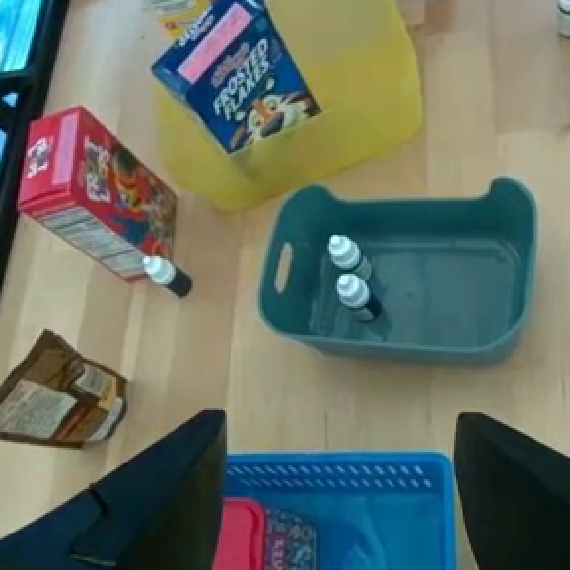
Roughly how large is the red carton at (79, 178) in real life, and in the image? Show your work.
Real size: about 12.4 cm
Opposite edges: (29, 145), (172, 239)
Size in pixels = sqrt((172 - 29)^2 + (239 - 145)^2) = 171 px
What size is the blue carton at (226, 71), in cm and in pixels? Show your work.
Real size: about 8.5 cm
Opposite edges: (200, 19), (261, 138)
Size in pixels = sqrt((261 - 200)^2 + (138 - 19)^2) = 134 px
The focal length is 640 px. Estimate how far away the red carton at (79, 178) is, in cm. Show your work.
Depth = focal length * real size / size in pixels = 640 * 12.4 / 171 = 46.4 cm
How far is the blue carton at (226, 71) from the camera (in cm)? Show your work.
Depth = focal length * real size / size in pixels = 640 * 8.5 / 134 = 40.6 cm
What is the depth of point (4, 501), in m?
0.487
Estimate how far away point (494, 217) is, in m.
0.381
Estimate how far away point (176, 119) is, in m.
0.444
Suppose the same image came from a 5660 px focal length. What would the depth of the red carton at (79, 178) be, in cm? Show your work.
Depth = focal length * real size / size in pixels = 5660 * 12.4 / 171 = 410.4 cm
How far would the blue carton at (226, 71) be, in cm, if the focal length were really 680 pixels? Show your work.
Depth = focal length * real size / size in pixels = 680 * 8.5 / 134 = 43.1 cm
